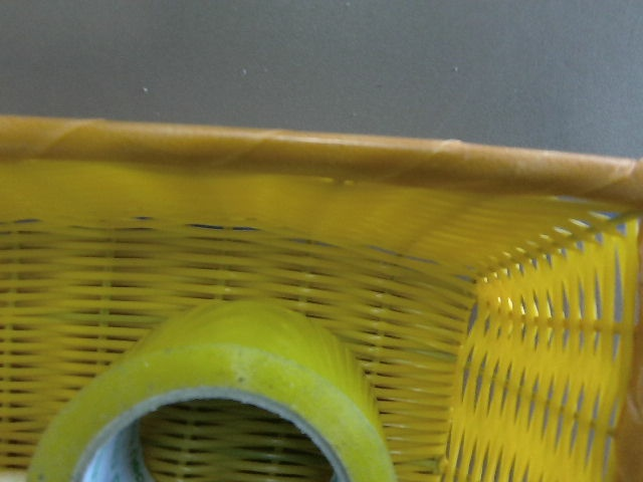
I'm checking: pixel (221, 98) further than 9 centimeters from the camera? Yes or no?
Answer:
Yes.
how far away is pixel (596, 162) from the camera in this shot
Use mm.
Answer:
115
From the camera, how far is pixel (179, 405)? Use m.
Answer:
0.177
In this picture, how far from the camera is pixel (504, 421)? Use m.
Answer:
0.161
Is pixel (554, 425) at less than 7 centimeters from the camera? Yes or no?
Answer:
No.
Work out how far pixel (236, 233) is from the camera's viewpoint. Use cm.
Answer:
17.0
